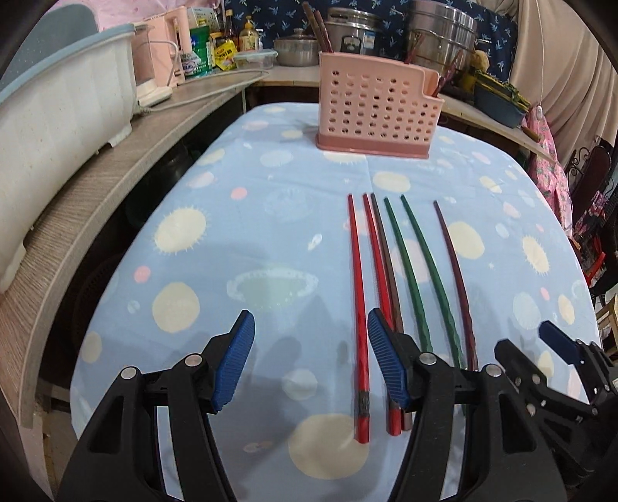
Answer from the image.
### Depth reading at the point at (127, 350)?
Maybe 5.8 inches.

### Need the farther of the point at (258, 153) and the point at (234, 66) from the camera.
The point at (234, 66) is deeper.

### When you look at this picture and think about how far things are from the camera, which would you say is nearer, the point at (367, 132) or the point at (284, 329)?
The point at (284, 329) is closest.

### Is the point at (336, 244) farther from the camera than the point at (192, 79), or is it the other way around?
Looks like the point at (192, 79).

